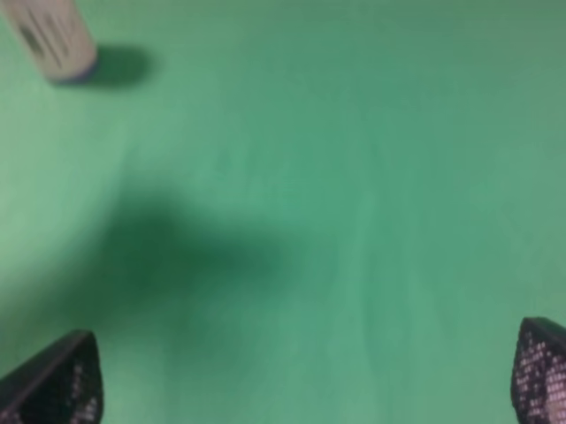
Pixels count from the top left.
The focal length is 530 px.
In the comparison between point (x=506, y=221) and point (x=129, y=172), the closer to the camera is point (x=506, y=221).
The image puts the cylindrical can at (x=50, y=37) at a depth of 50.1 centimeters.
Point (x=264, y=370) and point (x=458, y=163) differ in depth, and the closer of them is point (x=264, y=370).
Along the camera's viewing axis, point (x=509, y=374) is 34.8 centimeters out.
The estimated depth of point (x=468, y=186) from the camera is 43.2 centimeters.
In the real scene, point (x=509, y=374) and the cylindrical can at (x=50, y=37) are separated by 47.6 centimeters, point to point.
